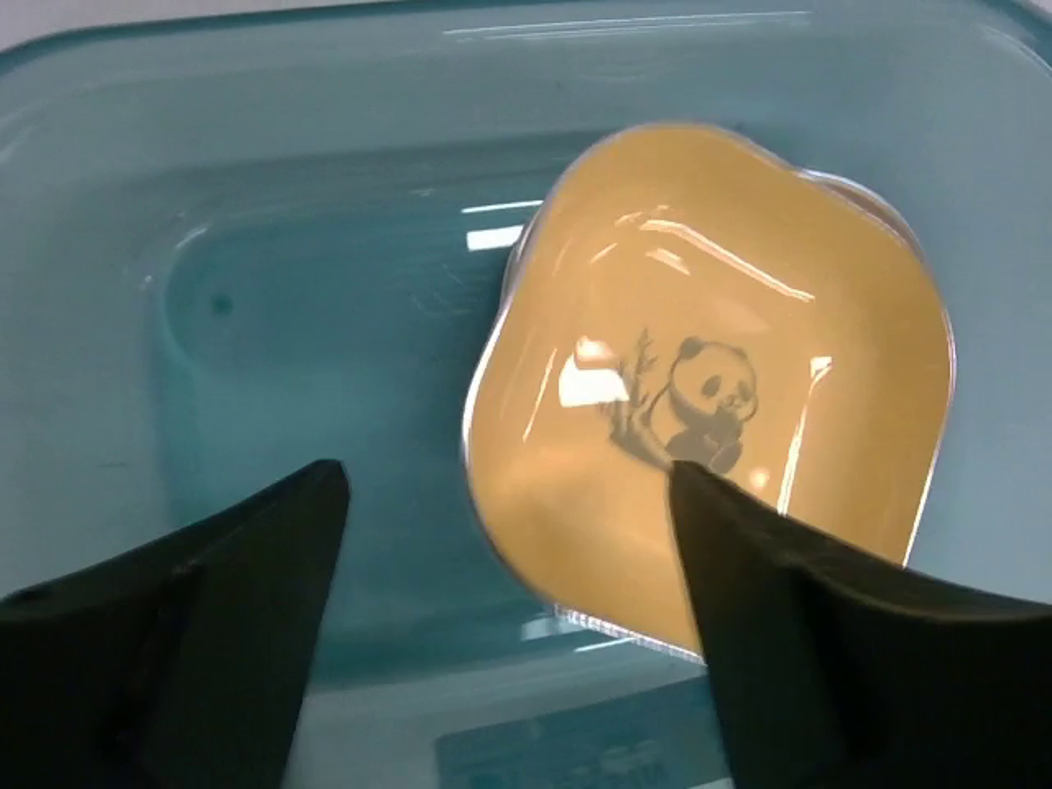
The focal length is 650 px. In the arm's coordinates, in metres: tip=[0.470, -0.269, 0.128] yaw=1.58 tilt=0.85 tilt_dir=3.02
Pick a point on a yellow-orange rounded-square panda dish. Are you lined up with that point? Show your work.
Yellow-orange rounded-square panda dish: pixel (710, 311)
Going straight down, the gripper lands at: (487, 449)
Offset right in the image: about 0.077 m
Offset up in the image: about 0.043 m
Image right, in the arm's axes = (cos(yaw), sin(yaw)) = (cos(1.58), sin(1.58)) = (-0.009, 1.000)
Image up, in the arm's axes = (-sin(yaw), cos(yaw)) = (-1.000, -0.009)
Move = offset right * image right + offset up * image up = 0.077 * (-0.009, 1.000) + 0.043 * (-1.000, -0.009) = (-0.044, 0.077) m
New position = tip + move = (0.470, -0.269) + (-0.044, 0.077) = (0.426, -0.192) m
Distance to move = sqrt((-0.044)^2 + 0.077^2) = 0.089 m
Lined up (within 0.02 m)? 0.089 >= 0.02, so no
